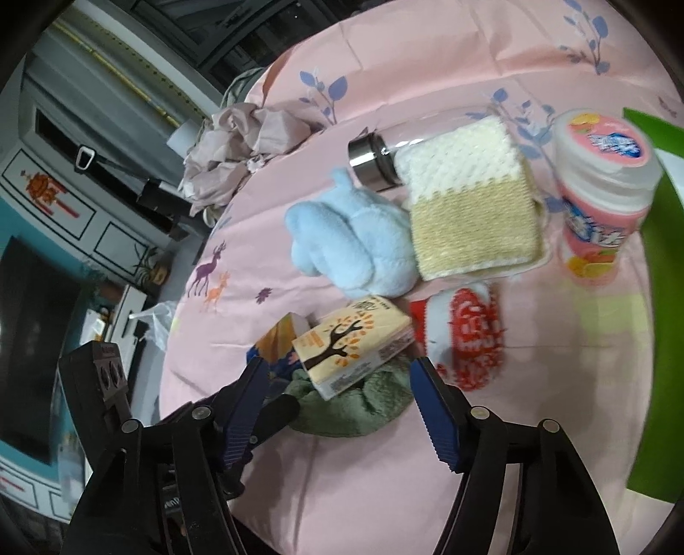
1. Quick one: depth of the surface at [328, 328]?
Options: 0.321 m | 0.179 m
0.179 m
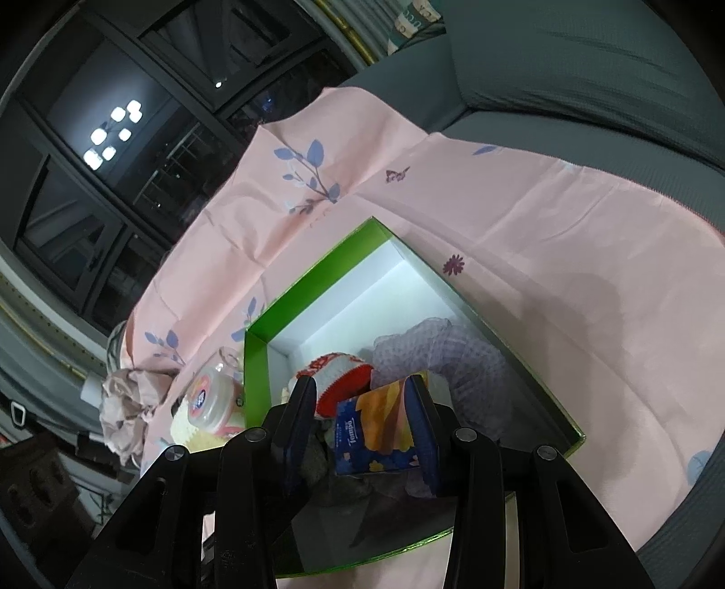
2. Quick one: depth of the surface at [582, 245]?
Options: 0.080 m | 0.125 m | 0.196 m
0.196 m
